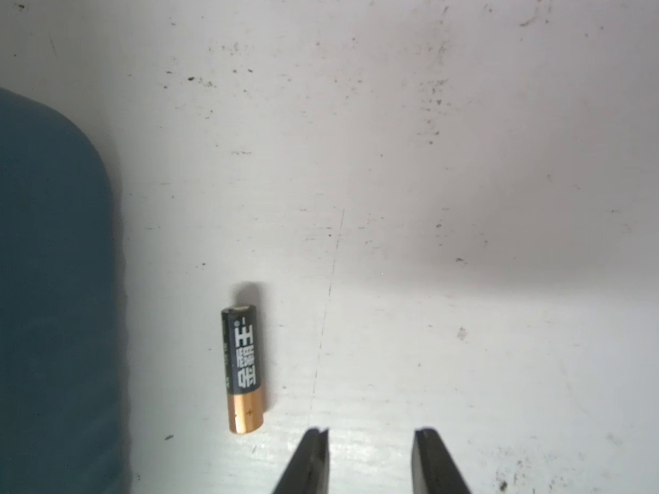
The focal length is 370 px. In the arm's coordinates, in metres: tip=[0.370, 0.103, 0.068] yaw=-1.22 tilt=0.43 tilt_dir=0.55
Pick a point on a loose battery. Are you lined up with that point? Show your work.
Loose battery: at (244, 369)
Going straight down, the gripper lands at: (377, 361)
Offset right in the image ≈ -0.053 m
Offset up in the image ≈ -0.001 m
Image right, in the arm's axes = (cos(yaw), sin(yaw)) = (cos(-1.22), sin(-1.22)) = (0.344, -0.939)
Image up, in the arm's axes = (-sin(yaw), cos(yaw)) = (0.939, 0.344)
Move = offset right × image right + offset up × image up = -0.053 × (0.344, -0.939) + (-0.001) × (0.939, 0.344) = (-0.019, 0.049) m
Target = tip + move = (0.370, 0.103) + (-0.019, 0.049) = (0.351, 0.152) m
Length of the move = √((-0.019)² + 0.049²) = 0.053 m
Lined up (within 0.02 m)? 0.053 ≥ 0.02, so no
